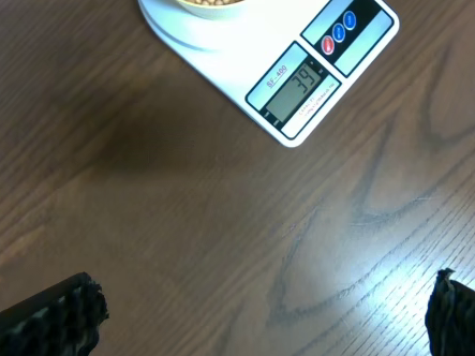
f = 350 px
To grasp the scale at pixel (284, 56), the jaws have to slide right.
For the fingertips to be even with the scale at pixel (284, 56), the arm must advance 241mm.
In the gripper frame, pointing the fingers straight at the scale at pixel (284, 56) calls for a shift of 15mm right and 34mm up.
